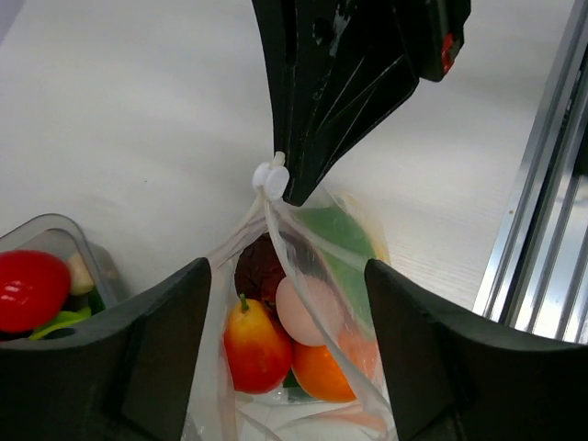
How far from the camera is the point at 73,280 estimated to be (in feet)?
1.257

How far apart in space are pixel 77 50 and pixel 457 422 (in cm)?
59.4

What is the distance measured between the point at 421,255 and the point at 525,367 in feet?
1.191

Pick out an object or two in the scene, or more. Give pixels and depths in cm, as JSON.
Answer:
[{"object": "red-yellow fruit", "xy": [256, 344], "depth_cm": 29.2}]

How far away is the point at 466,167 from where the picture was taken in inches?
15.93

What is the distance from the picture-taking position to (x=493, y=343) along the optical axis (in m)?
0.065

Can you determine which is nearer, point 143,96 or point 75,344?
point 75,344

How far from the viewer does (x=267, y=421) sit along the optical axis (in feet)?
1.261

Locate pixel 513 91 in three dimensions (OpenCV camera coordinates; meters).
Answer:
(0.254, -0.154, 0.412)

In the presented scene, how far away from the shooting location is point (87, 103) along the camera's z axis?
0.468 meters

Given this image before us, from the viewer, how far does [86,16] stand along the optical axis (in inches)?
19.25

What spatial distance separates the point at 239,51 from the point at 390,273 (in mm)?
421

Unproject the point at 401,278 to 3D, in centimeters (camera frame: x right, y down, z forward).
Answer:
(3.6, 1.9, 12.1)

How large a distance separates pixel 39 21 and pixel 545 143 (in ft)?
2.212

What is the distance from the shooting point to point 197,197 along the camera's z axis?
0.432 metres

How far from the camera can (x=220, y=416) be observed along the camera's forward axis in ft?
1.266

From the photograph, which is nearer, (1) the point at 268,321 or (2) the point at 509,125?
(1) the point at 268,321

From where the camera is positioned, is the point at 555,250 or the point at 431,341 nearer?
the point at 431,341
